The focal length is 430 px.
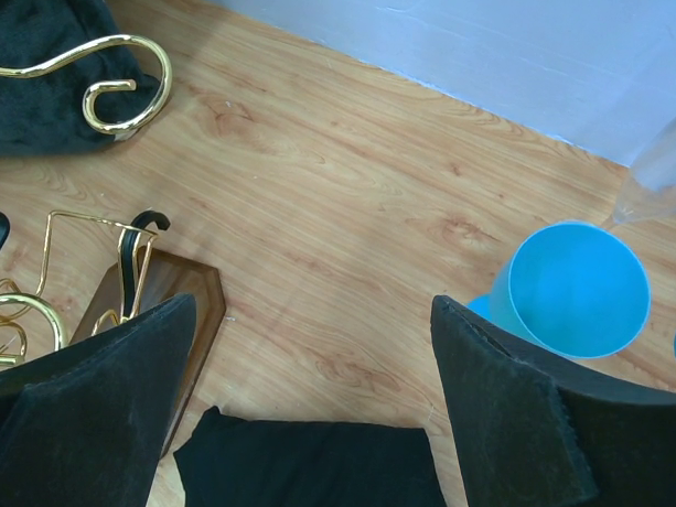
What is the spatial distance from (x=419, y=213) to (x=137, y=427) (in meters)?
0.39

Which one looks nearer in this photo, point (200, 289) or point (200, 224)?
point (200, 289)

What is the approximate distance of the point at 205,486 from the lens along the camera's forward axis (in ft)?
1.11

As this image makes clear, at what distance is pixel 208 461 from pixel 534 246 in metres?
0.30

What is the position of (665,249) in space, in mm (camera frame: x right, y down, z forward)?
(328, -4, 432)

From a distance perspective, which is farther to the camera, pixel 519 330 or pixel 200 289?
pixel 200 289

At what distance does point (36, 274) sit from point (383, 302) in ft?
1.25

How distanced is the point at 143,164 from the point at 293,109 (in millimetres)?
191

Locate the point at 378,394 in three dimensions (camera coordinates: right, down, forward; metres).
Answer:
(0.038, 0.131, 0.401)

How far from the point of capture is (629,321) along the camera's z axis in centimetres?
25.9

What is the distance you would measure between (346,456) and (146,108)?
43.5 cm

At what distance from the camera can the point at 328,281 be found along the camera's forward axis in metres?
0.44

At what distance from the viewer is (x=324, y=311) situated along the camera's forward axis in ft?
1.41

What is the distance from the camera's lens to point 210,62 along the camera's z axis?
0.55 m

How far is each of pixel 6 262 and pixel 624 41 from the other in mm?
648

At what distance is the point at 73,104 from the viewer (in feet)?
1.43

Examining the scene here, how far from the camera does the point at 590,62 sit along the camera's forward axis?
38.4cm

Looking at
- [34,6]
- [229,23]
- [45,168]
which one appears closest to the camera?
[34,6]

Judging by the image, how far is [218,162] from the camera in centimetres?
49.7

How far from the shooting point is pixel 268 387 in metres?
0.41

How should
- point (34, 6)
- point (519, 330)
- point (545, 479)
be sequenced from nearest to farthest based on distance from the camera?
point (545, 479) < point (519, 330) < point (34, 6)

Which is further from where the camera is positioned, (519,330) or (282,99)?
(282,99)

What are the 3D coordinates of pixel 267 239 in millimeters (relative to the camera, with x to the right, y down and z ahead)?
(-76, -15, 460)
